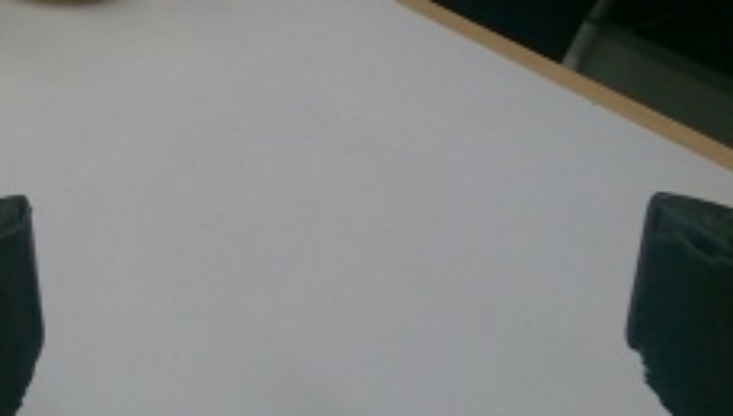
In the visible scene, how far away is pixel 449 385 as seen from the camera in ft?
0.71

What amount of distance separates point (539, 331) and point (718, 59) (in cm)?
158.6

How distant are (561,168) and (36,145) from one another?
0.804ft

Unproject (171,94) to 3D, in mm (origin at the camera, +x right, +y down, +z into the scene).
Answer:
(-86, -50, 295)

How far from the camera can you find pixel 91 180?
233 mm

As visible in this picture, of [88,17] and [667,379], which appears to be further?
[88,17]

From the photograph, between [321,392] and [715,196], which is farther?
[715,196]

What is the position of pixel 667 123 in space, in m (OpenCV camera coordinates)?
(0.206, -0.060, 0.514)

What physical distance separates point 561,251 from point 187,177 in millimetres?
154

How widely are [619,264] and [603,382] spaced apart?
0.08m

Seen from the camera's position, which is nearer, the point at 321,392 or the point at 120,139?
the point at 321,392

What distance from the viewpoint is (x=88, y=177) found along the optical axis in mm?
234

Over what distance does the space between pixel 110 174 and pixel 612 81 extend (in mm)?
1661

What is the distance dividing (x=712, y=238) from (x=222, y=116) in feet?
0.78

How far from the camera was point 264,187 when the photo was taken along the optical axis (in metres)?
0.26

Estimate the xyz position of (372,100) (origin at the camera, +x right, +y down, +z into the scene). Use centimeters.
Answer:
(0.2, -5.4, 35.4)

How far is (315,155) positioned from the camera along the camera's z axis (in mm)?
294

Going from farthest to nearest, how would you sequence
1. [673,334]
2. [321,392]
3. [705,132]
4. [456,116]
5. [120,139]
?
[705,132] > [456,116] > [120,139] > [321,392] > [673,334]

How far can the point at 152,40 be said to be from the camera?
0.33 meters

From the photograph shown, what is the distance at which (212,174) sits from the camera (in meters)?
0.26

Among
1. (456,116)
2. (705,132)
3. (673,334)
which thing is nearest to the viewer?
(673,334)

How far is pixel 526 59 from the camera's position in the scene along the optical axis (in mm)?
534

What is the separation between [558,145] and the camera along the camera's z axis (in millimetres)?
378
